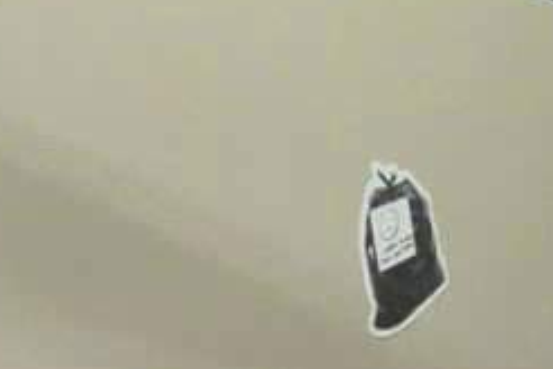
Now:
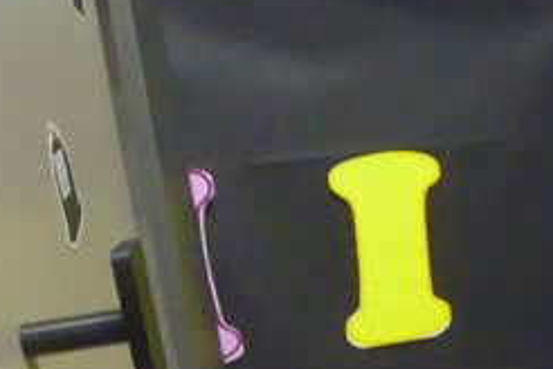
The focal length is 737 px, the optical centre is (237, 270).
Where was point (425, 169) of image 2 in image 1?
out of view
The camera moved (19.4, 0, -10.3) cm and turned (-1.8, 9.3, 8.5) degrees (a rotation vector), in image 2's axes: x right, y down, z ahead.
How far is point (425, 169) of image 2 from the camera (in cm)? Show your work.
Same point in image 1: out of view, so can't triangulate
Depth by eye ~ 95.9 cm
